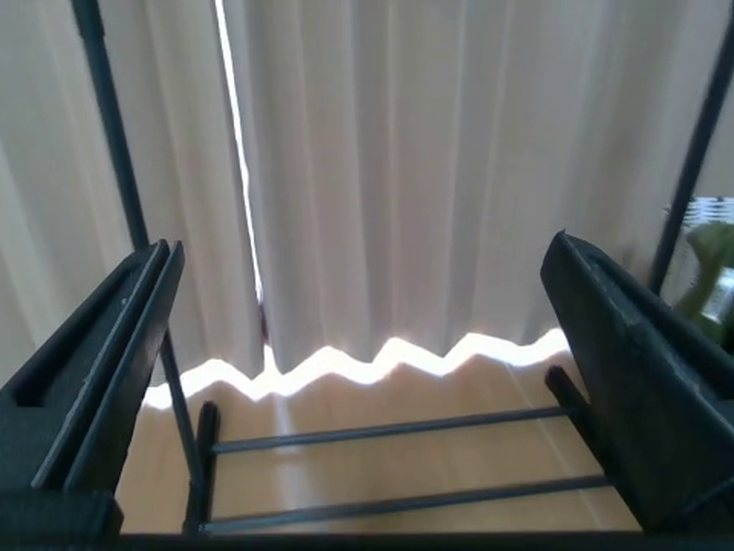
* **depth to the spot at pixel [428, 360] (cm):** 119.9
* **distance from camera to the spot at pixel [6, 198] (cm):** 86.1
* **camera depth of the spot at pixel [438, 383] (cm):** 115.7
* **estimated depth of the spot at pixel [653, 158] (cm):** 100.3
